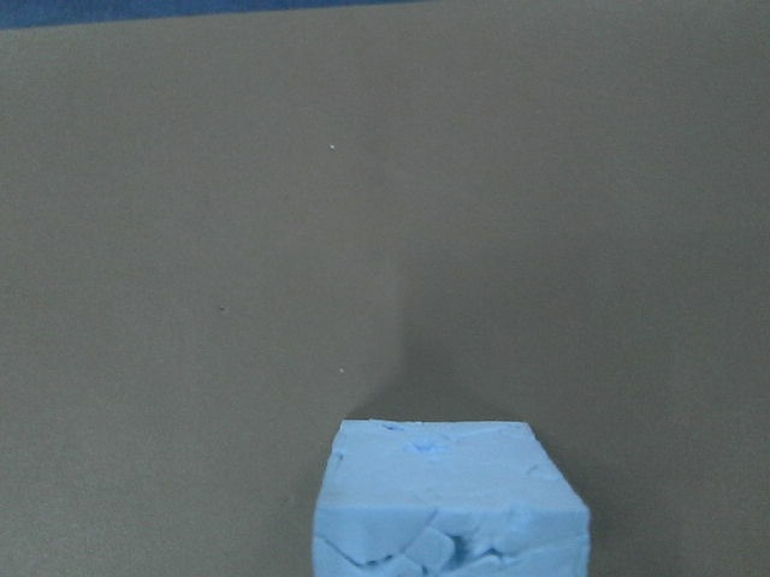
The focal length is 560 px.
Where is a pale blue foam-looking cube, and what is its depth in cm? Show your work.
Pixel: (424, 499)
Endpoints: (318, 498), (579, 498)
Apparent size = 579 - 318 = 261 px
Physical size ≈ 5.5 cm
Distance from the camera = focal length · physical size / apparent size = 560 · 5.5 / 261 = 11.8 cm
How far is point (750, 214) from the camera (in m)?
0.171
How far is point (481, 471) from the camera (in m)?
0.131
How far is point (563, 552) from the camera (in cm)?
11.2
